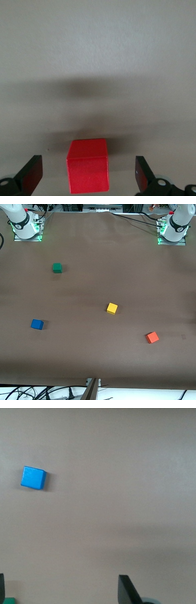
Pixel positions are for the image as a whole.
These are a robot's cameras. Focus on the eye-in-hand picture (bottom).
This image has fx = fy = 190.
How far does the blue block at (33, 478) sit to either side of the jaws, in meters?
Left 0.090 m.
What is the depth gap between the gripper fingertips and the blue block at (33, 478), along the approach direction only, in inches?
12.8 in.
